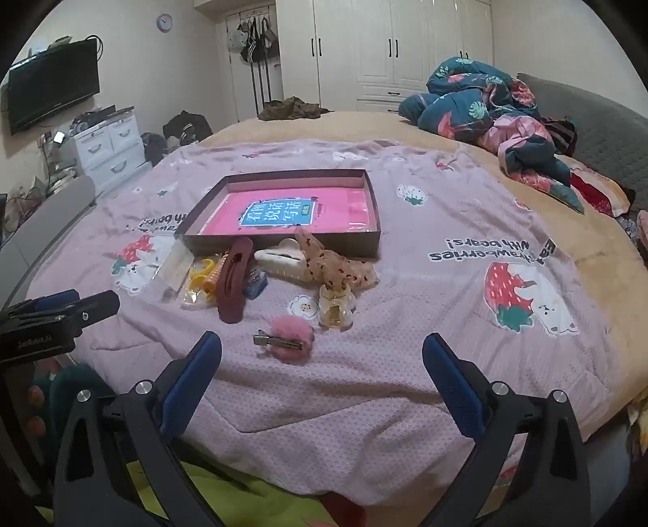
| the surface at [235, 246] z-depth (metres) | 0.300 |
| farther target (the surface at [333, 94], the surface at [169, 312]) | surface at [333, 94] |
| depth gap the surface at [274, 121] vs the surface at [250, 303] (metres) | 0.992 |
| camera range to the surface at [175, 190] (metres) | 0.529 |
